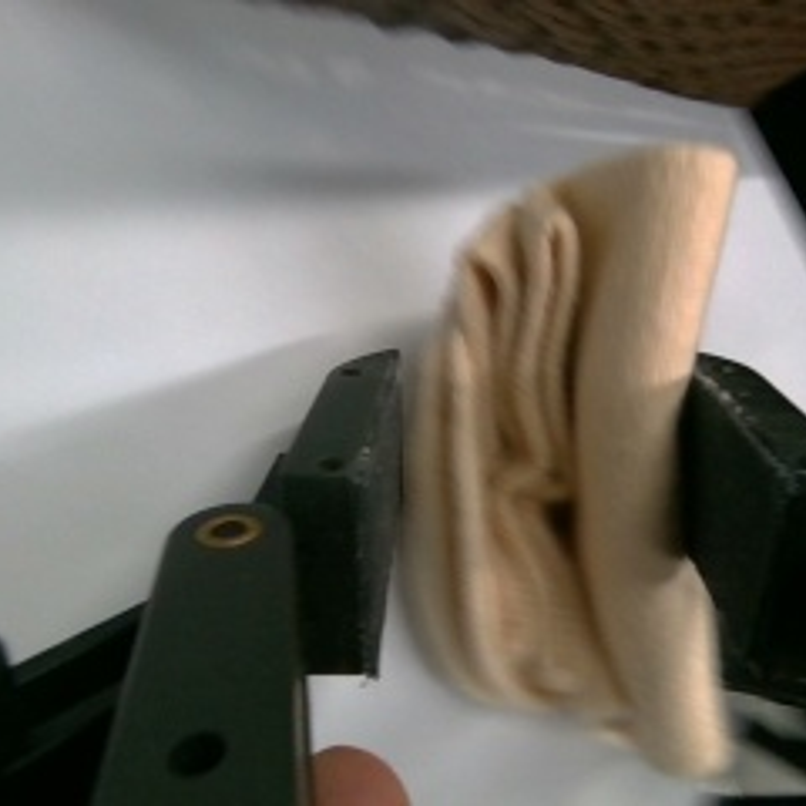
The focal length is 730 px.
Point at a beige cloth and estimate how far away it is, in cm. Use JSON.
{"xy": [559, 599], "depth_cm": 10.3}
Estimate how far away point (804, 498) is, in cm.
7.2
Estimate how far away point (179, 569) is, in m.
0.062
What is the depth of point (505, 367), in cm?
10.5
